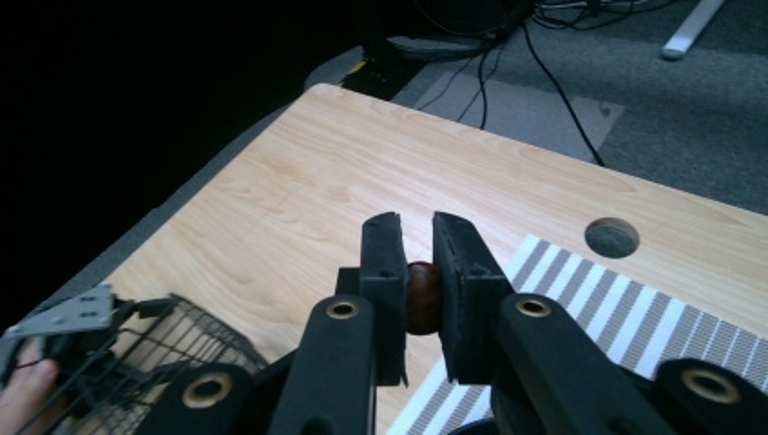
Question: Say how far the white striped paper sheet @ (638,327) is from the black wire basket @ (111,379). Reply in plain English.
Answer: The straight-line distance between the white striped paper sheet @ (638,327) and the black wire basket @ (111,379) is 0.51 m.

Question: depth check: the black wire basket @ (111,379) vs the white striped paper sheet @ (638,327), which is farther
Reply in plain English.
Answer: Between the black wire basket @ (111,379) and the white striped paper sheet @ (638,327), the object deeper in the scene is the black wire basket.

